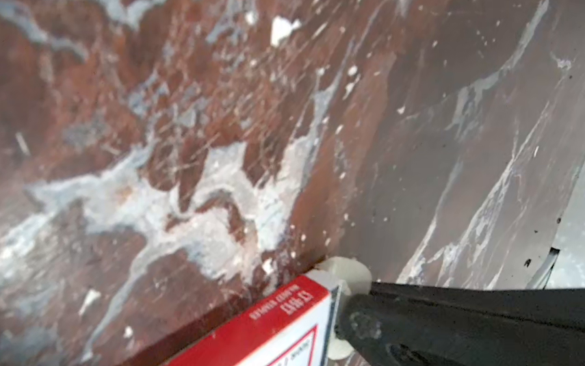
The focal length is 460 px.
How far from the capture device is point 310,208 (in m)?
0.129

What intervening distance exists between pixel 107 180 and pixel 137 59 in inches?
0.73

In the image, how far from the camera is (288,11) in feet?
0.316

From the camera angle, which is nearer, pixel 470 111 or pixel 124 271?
pixel 124 271

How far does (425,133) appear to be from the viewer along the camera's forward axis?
178mm

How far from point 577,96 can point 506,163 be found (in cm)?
12.2

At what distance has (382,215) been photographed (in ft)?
0.562

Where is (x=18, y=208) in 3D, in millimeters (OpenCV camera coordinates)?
(-39, 3, 58)

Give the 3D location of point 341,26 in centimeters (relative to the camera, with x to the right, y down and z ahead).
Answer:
(0.9, -3.3, 11.4)

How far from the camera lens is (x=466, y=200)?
24.6cm

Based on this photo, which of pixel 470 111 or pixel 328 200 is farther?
pixel 470 111

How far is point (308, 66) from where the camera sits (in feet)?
0.355

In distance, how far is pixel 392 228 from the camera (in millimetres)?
181

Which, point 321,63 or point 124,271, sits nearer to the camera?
point 124,271

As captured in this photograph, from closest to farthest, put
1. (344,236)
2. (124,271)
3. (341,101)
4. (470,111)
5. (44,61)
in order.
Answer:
(44,61) < (124,271) < (341,101) < (344,236) < (470,111)

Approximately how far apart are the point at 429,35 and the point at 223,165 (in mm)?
86

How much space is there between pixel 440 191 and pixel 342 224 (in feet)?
0.251

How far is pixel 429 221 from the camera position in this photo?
0.213 meters

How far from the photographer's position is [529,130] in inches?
11.80

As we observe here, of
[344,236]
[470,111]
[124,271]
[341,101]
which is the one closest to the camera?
[124,271]

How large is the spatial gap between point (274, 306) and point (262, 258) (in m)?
0.012

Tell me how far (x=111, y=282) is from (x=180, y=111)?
0.031 meters

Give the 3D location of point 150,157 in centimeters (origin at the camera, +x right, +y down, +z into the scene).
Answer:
(-2.4, -0.4, 7.6)
